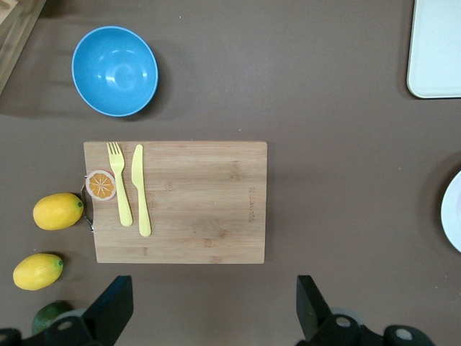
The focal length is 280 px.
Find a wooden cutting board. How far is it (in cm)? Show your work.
Pixel: (205, 187)
Opposite edges: (92, 202), (265, 202)
Apparent span = 265 − 92 = 173 px
True span ≈ 32.2 cm
Depth = focal length × true span ÷ apparent span = 280 × 32.2 ÷ 173 = 52.1 cm
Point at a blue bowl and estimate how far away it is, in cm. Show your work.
Pixel: (114, 65)
Opposite edges: (84, 100), (144, 41)
Apparent span = √((144 − 84)² + (100 − 41)²) = 84 px
True span ≈ 13.4 cm
Depth = focal length × true span ÷ apparent span = 280 × 13.4 ÷ 84 = 44.7 cm
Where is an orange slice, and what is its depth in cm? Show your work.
Pixel: (99, 184)
Opposite edges: (100, 170), (100, 200)
Apparent span = 200 − 170 = 30 px
True span ≈ 5.6 cm
Depth = focal length × true span ÷ apparent span = 280 × 5.6 ÷ 30 = 52.3 cm
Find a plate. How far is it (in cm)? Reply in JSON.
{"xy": [450, 213], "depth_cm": 52.4}
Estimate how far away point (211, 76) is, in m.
0.486
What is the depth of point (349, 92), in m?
0.491
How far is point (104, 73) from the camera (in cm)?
46.6
